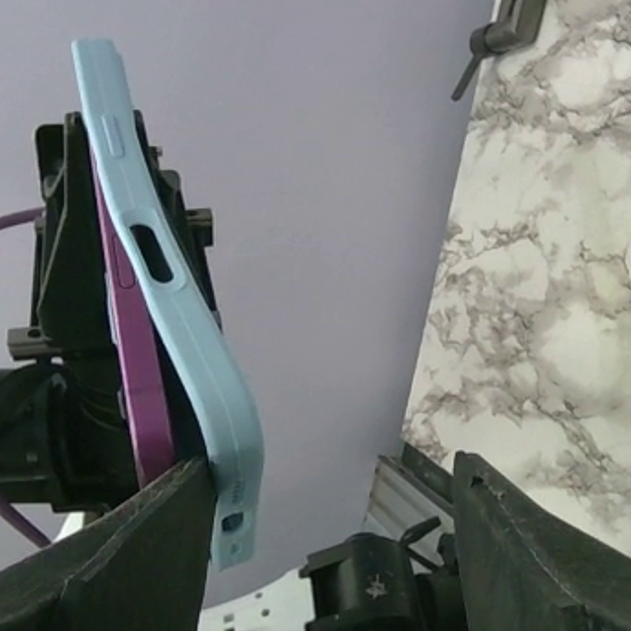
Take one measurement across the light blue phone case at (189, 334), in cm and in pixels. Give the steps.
Real size: about 14.8 cm
Endpoints: (100, 39), (254, 549)
Apparent size = sqrt((254 - 100)^2 + (549 - 39)^2) = 533 px
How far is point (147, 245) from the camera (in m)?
0.161
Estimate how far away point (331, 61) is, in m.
0.735
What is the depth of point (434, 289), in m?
0.767
